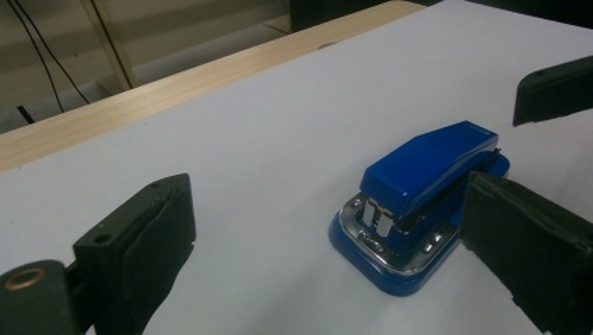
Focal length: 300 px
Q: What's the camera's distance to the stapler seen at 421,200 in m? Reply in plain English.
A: Approximately 0.133 m.
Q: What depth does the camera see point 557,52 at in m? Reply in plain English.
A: Close to 0.342 m.
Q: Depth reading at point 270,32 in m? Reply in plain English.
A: 1.632 m.
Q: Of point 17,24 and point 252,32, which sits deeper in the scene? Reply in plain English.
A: Point 252,32 is further away.
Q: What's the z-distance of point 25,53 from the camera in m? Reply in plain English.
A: I'd estimate 0.974 m.
